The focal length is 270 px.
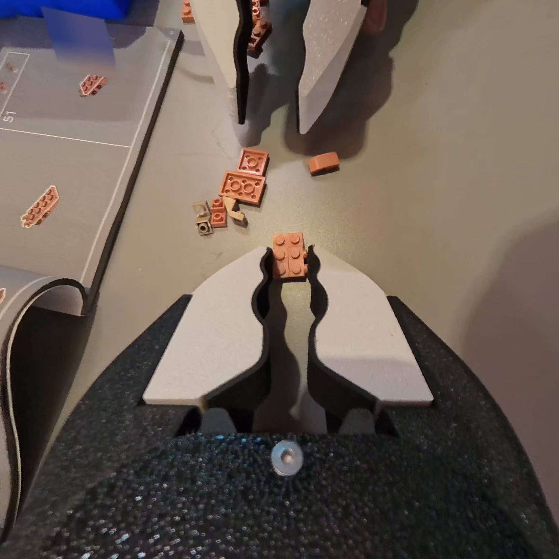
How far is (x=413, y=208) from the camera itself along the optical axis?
0.15 m

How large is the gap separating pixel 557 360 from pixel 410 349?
0.11m

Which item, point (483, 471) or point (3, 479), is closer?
point (483, 471)

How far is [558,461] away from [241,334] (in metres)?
0.15

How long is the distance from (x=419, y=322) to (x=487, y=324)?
0.08m

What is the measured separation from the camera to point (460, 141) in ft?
0.49

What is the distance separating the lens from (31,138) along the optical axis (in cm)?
17.9

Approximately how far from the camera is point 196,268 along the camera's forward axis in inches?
6.04

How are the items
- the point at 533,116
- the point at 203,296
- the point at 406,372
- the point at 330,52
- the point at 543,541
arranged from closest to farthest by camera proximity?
1. the point at 543,541
2. the point at 406,372
3. the point at 203,296
4. the point at 330,52
5. the point at 533,116

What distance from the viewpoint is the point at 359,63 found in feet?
0.55

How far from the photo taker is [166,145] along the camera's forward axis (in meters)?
0.17

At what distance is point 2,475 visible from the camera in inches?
5.32

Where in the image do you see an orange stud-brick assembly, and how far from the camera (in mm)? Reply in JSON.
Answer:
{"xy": [289, 256], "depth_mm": 143}

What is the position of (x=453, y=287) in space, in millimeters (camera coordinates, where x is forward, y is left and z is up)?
(135, -89, -4)

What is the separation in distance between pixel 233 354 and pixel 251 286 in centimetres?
3.0

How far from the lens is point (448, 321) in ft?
0.43

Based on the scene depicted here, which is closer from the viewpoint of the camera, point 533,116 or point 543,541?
point 543,541

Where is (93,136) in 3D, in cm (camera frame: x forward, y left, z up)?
(17.4, 11.7, 9.0)
